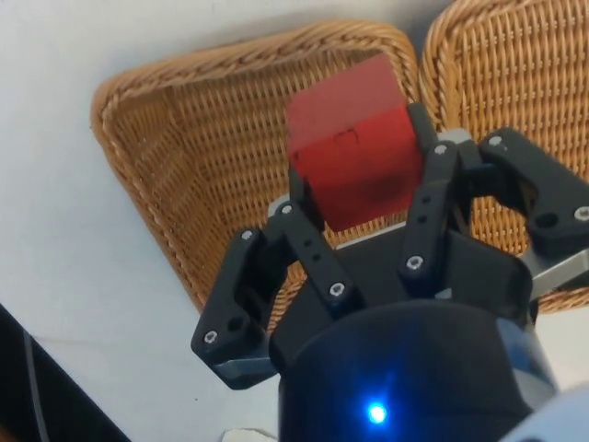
- Tell me how far into the scene pixel <58, 201> sits, measured from the camera.
- 46.2 centimeters
- Looking at this photo, what's the depth of pixel <340, 69>?
- 37.5 centimeters
- Not the pixel distance, the real one: how far is pixel <58, 201> from pixel <340, 69>?
- 25.4 centimeters
- What's the range from the camera to pixel <196, 292>?
- 45.2 centimeters
- Given 69 centimeters, is pixel <26, 216> nearer the camera than that? Reply YES or NO.
- YES
- From where this photo was taken, how far away is pixel <249, 132>?
- 40.7 centimeters
